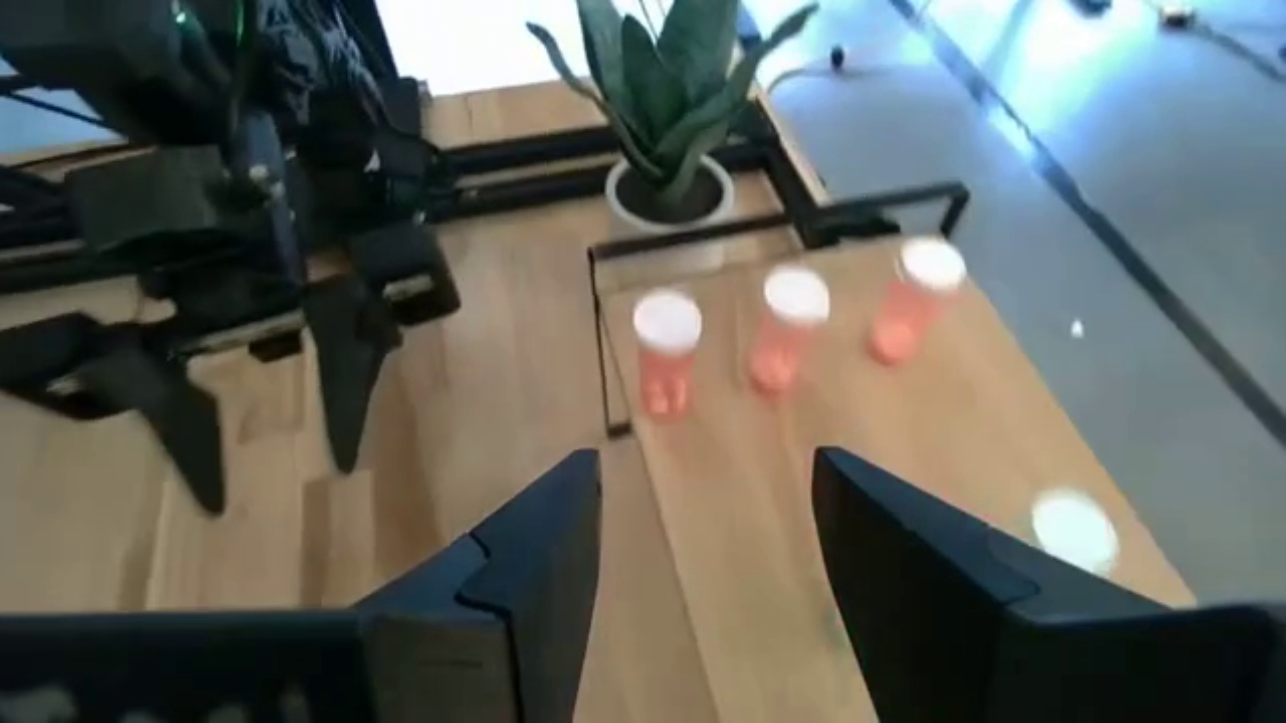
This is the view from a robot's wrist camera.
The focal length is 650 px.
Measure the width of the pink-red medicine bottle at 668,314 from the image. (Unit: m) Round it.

0.02

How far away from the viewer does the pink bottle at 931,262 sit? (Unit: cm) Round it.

27

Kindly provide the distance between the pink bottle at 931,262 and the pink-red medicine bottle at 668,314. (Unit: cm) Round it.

11

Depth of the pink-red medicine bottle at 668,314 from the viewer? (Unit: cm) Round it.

25

